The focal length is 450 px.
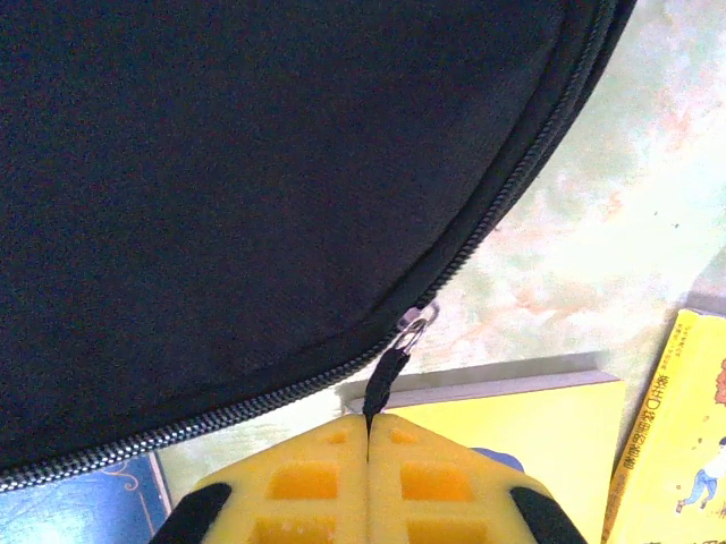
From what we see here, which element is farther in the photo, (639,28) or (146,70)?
(639,28)

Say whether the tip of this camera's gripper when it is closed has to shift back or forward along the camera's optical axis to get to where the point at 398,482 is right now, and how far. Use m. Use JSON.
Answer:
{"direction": "back", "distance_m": 0.028}

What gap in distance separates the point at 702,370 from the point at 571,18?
198 mm

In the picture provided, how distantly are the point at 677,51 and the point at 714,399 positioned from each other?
0.618ft

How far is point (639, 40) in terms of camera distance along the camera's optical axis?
0.198 m

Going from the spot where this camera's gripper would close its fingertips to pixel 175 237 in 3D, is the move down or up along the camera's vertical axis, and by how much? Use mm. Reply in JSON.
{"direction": "up", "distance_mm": 42}

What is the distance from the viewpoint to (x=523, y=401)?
0.699 ft

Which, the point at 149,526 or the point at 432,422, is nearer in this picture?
the point at 149,526

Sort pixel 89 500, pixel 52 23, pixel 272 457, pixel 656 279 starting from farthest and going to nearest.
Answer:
pixel 656 279
pixel 89 500
pixel 52 23
pixel 272 457

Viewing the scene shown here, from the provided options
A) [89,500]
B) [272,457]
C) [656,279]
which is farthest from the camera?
[656,279]

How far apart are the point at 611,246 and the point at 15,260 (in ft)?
0.820

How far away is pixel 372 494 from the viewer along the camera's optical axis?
0.203 ft

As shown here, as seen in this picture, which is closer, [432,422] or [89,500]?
[89,500]

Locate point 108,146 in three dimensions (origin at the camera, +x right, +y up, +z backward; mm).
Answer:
(-86, 42, -150)

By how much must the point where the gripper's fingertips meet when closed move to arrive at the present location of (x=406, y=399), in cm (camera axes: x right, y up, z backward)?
(1.9, -2.9, -10.8)

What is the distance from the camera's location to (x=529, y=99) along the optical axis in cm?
18.2

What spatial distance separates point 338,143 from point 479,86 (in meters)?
0.063

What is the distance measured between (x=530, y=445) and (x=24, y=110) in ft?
0.818

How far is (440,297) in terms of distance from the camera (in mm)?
205

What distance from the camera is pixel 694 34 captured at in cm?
20.5

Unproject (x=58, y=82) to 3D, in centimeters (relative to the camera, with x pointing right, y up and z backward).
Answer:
(-9.9, 6.2, -14.4)

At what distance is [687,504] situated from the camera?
0.877 ft

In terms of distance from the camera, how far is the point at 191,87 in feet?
0.509

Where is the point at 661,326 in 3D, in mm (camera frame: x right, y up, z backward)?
(166, -31, -245)

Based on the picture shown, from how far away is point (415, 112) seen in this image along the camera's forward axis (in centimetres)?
18.0

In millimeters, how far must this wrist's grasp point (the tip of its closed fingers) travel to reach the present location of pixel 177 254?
98

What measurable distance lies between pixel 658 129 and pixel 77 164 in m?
0.249
